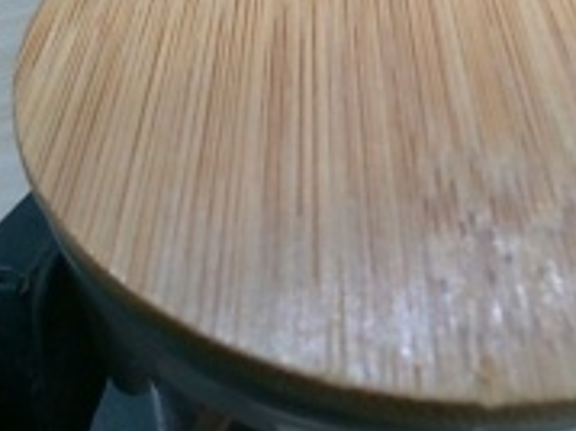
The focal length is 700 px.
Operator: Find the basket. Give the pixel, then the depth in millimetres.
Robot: basket not visible
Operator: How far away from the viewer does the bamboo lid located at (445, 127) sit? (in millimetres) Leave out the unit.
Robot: 44
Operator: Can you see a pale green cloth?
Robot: no
